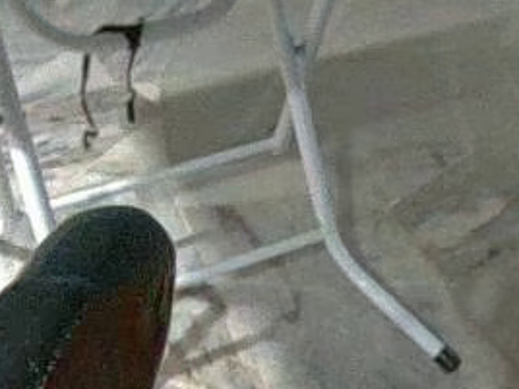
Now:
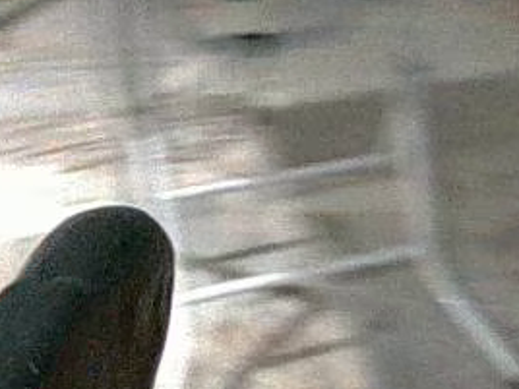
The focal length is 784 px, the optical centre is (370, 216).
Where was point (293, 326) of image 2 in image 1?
[199, 328]
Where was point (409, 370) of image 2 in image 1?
[325, 359]
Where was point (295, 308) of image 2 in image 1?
[198, 309]
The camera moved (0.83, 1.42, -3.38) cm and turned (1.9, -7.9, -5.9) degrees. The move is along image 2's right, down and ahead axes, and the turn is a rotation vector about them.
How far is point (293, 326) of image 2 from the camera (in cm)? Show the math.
In image 1: (199, 328)
Lens distortion: small
Without the rotation = (199, 328) rotated by (-1.9, 7.9, 5.9) degrees = (297, 340)
Shift in y = 340 − 326 = 14 px
Pixels from centre = 340 − 216 = 124 px
Depth = (focal length × move down − pixels from centre × move ahead) ÷ shift = (784 × 1.42 − 124 × (-3.38)) ÷ 14 = (1113.28 − (-419.12)) ÷ 14 = 1532.4 ÷ 14 = 109.5 cm
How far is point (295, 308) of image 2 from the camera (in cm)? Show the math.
In image 1: (198, 309)
Lens distortion: small
Without the rotation = (198, 309) rotated by (-1.9, 7.9, 5.9) degrees = (298, 321)
Shift in y = 321 − 308 = 13 px
Pixels from centre = 321 − 216 = 105 px
Depth = (focal length × move down − pixels from centre × move ahead) ÷ shift = (784 × 1.42 − 105 × (-3.38)) ÷ 13 = (1113.28 − (-354.9)) ÷ 13 = 1468.18 ÷ 13 = 112.9 cm
